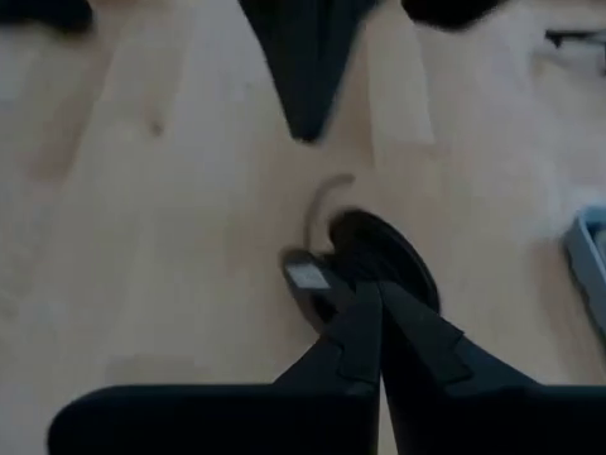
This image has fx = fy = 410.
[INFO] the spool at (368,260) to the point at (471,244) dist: 8 centimeters.
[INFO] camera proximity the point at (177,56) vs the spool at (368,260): The spool at (368,260).
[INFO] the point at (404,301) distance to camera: 9 centimeters.
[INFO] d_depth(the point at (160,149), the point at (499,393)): 21 centimeters.
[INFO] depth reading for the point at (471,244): 24 centimeters.
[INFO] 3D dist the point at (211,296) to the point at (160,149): 10 centimeters.
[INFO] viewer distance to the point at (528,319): 22 centimeters.
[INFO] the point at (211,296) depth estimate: 21 centimeters.
